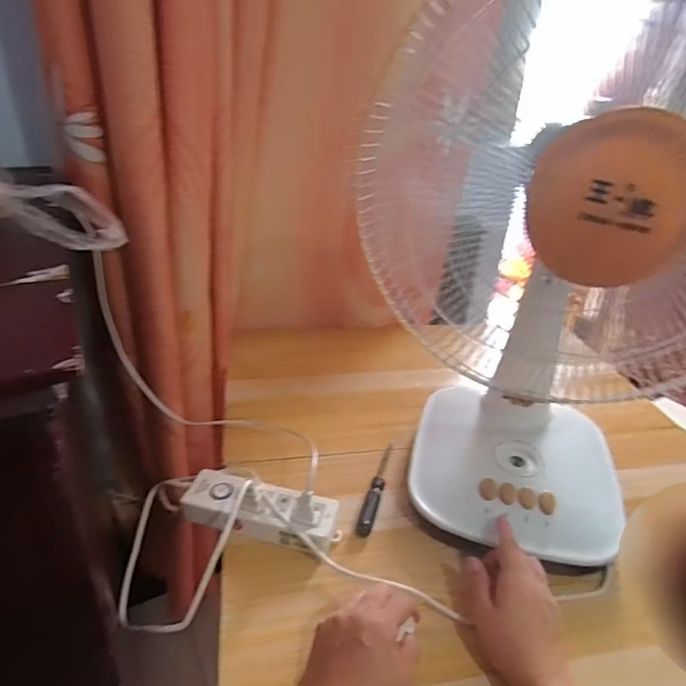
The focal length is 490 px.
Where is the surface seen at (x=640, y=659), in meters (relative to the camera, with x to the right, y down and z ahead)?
(0.295, 0.313, 0.489)

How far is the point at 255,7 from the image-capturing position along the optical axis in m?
0.652

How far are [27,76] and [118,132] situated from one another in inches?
10.22

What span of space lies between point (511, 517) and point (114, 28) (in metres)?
0.683

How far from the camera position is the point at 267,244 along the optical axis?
0.933 meters

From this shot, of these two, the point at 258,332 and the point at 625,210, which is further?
the point at 258,332

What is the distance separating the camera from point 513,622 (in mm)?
431

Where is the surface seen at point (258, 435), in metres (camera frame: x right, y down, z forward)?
(-0.118, 0.130, 0.693)

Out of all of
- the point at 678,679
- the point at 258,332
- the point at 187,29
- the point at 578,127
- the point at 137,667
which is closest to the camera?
the point at 578,127

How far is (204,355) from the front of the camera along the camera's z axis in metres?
0.761

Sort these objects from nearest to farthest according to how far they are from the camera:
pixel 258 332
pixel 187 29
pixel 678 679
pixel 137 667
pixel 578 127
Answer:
pixel 578 127
pixel 678 679
pixel 187 29
pixel 137 667
pixel 258 332

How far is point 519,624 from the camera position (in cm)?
42.8

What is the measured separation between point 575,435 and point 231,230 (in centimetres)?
56.1

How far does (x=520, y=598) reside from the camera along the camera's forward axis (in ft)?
1.465

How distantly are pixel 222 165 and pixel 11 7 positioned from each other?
0.348m

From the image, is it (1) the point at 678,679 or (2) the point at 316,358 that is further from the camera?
(2) the point at 316,358

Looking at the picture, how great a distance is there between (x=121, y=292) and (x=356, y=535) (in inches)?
17.59

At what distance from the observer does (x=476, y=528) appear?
1.731 ft

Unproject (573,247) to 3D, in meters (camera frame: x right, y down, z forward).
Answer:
(0.188, -0.078, 0.403)

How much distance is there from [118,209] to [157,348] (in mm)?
193

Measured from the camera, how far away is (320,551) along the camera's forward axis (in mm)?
517

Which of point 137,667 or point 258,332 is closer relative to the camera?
point 137,667

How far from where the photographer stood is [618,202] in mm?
378
